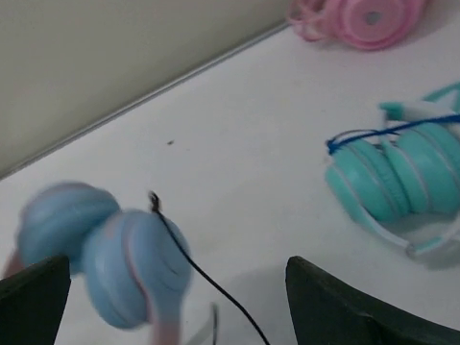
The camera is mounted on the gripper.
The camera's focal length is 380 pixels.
<question>If this image loads line by line from the bottom up, which of the blue ear cup at (60, 219) or the cat ear at (452, 96) appears on screen first?</question>
<answer>The blue ear cup</answer>
<question>Tap the cat ear at (452, 96) on its left side, camera view. Does the cat ear at (452, 96) end up closer or farther, relative to the blue ear cup at (60, 219)?</question>
<answer>Farther</answer>
<question>Suppose this picture is shown in a mirrored, selfie-style preview. Does the cat ear at (452, 96) appear on the right or left side of the blue ear cup at (60, 219)?</question>
<answer>Left</answer>
<question>In image coordinates where y increases downward, which object has the smaller y value: the cat ear at (452, 96) or the blue ear cup at (60, 219)?</question>
<answer>The cat ear</answer>
